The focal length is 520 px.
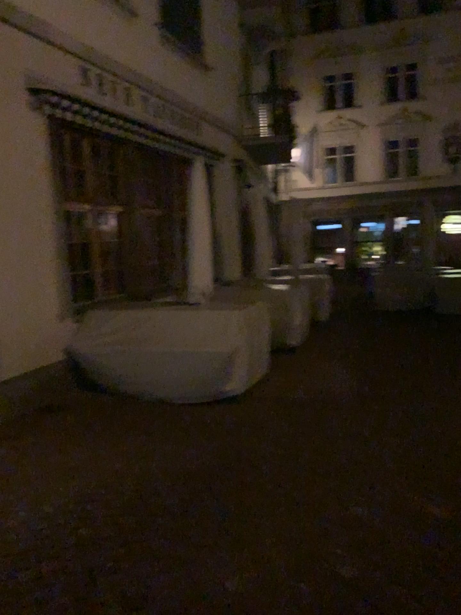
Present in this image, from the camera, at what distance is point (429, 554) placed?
2.67 meters

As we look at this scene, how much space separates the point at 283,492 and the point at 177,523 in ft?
2.43

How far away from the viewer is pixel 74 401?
4984mm

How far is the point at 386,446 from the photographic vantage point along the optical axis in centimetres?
401

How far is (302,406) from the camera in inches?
194

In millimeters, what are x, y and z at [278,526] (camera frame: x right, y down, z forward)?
(275, 1261, 2883)

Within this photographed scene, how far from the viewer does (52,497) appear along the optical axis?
3160 mm

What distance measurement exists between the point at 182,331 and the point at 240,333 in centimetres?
57

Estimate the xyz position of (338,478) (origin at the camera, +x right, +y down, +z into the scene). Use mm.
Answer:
(737, 1198, 3480)

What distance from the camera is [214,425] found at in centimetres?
442

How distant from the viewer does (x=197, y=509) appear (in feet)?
9.92

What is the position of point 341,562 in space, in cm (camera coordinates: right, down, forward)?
(56, 131, 258)

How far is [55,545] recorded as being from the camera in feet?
8.76

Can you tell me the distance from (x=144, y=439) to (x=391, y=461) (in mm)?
1885

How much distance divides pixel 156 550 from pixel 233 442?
1478 millimetres

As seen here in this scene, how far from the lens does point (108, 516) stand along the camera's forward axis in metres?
2.94
